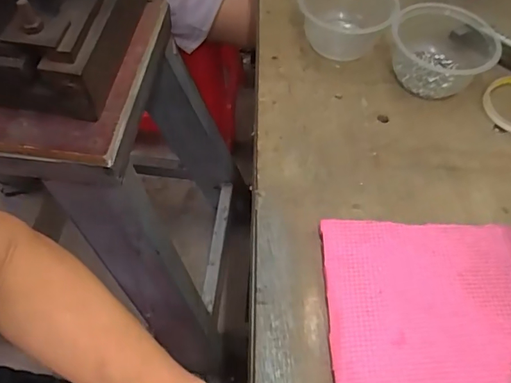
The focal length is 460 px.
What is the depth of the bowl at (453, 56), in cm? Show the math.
Endpoints: (391, 50), (502, 50)
Real size ≈ 12.8 cm
Apparent size = 502 - 391 = 111 px
Depth = focal length × real size / apparent size = 460 × 12.8 / 111 = 53.0 cm
